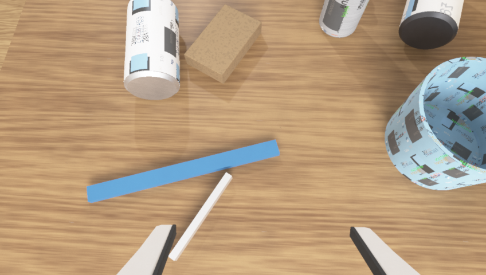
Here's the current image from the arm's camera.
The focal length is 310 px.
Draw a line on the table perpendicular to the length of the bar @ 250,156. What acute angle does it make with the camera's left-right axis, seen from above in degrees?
79°
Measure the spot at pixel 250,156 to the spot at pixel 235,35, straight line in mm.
166 mm
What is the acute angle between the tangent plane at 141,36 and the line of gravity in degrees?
84°
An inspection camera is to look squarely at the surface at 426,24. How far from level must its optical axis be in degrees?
0°
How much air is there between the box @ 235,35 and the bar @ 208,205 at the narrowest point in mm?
124 mm
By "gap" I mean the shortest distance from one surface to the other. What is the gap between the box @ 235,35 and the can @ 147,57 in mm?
6 mm
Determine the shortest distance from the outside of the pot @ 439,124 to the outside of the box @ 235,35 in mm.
206 mm
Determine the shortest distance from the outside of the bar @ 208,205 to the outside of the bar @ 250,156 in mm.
7 mm
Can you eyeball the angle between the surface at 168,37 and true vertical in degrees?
40°
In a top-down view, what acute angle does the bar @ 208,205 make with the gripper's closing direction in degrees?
57°
